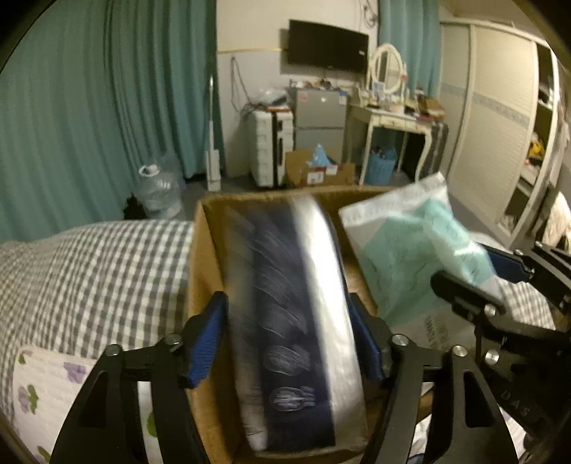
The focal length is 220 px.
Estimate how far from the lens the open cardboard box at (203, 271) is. It's roughly 14.6 cm from the lens.
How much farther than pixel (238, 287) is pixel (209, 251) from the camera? I'd say 6.5 cm.
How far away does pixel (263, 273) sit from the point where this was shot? About 10.3 cm from the camera.
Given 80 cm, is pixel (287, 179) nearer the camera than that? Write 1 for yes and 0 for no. 0
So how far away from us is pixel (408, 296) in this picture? I'd say 13.7 cm.
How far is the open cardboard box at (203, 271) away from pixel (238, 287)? Best guess: 5.2 cm.
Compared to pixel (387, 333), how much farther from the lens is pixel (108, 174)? Around 113.3 cm deeper.
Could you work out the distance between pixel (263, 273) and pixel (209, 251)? Close to 8.5 cm.
